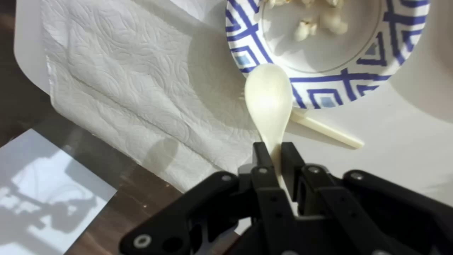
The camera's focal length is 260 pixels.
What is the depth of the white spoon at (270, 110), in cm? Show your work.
Real size ≈ 7.3 cm
Edges: (264, 64), (279, 173)
Size in the image = sqrt((279 - 264)^2 + (173 - 64)^2) = 110 px
Depth = focal length * real size / size in the image = 260 * 7.3 / 110 = 17.3 cm
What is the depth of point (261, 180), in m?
0.12
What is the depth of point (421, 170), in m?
0.29
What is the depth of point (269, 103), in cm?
17.2
